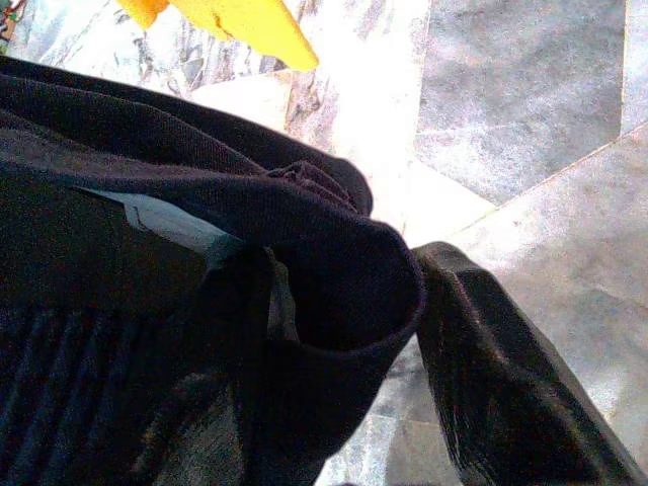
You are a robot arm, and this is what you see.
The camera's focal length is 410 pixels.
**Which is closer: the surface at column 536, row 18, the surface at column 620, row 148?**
surface at column 620, row 148

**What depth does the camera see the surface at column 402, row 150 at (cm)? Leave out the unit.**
75.0

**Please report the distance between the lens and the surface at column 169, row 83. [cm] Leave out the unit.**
116.9

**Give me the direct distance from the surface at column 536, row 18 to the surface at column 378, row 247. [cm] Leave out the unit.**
79.8

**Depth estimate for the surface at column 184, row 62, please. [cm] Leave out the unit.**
115.3

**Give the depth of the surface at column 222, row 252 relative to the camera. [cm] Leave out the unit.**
8.6

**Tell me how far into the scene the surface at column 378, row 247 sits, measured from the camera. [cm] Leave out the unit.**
7.1

